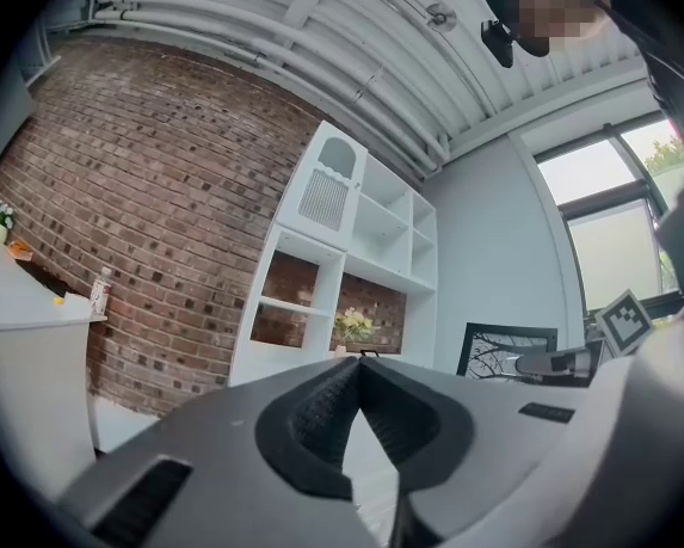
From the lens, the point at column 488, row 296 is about 1.018 meters away.
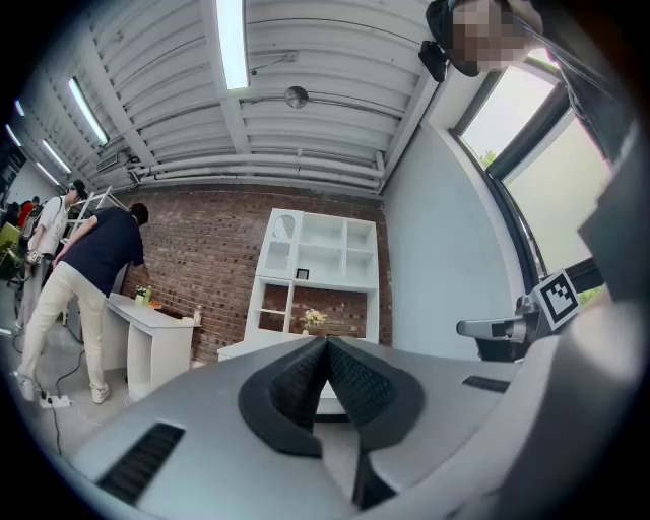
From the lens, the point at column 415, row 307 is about 1.150 meters away.
